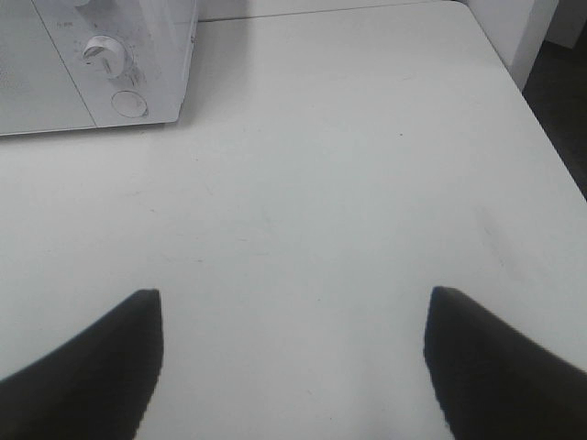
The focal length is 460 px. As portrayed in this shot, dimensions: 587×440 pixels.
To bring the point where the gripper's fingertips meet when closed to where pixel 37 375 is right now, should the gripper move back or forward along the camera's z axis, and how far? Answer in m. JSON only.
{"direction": "back", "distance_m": 0.043}

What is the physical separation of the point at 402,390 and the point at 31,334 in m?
0.30

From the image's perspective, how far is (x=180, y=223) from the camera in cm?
44.8

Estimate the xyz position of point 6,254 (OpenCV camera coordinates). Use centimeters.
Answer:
(-27.1, 4.9, 43.7)

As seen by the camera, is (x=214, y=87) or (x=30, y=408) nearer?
(x=30, y=408)

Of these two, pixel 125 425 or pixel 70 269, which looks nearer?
pixel 125 425

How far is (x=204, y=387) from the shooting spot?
0.35 meters

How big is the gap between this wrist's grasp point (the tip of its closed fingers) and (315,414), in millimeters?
242

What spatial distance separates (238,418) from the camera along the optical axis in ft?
1.09

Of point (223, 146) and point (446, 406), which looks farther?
point (223, 146)

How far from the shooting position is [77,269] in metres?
0.42

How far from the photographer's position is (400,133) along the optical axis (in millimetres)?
515

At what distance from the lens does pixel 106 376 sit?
0.09 meters

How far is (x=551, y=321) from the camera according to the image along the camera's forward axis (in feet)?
1.20

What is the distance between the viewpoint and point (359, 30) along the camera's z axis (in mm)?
658

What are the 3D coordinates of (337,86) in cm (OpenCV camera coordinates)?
(5.6, -14.5, 57.6)

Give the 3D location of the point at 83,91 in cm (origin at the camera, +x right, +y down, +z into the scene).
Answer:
(-21.8, -11.6, 48.2)

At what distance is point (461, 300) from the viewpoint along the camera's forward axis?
0.11 metres

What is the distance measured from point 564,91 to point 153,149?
70.30 inches

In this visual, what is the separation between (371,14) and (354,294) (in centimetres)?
46.8

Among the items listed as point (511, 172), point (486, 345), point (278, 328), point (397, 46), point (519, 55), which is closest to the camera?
point (486, 345)

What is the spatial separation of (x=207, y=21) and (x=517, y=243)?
53.4 cm

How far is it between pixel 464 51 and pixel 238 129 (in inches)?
12.65

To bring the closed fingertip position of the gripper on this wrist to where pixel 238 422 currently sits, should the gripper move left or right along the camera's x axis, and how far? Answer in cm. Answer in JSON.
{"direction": "left", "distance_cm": 4.0}

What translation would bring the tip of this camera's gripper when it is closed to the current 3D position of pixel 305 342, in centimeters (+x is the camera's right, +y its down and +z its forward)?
(1.0, 8.0, 24.4)

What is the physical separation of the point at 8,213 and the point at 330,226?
327mm

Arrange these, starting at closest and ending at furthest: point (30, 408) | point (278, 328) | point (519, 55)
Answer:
1. point (30, 408)
2. point (278, 328)
3. point (519, 55)
